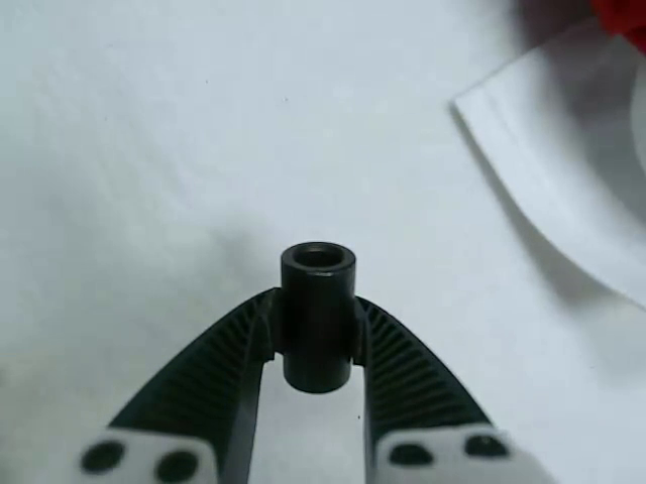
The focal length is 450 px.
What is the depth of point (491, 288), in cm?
16.6
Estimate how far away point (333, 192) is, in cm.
16.6
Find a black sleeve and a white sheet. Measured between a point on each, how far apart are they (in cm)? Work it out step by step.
Black sleeve: pixel (318, 304), depth ≈ 11.9 cm
White sheet: pixel (565, 171), depth ≈ 15.8 cm
Gap across the image ≈ 9.3 cm
Depth gap = 15.8 − 11.9 = 3.9 cm
Straight-line distance = √(gap across the image² + depth gap²) = √(9.3² + 3.9²) = 10.1 cm
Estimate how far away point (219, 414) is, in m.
0.085
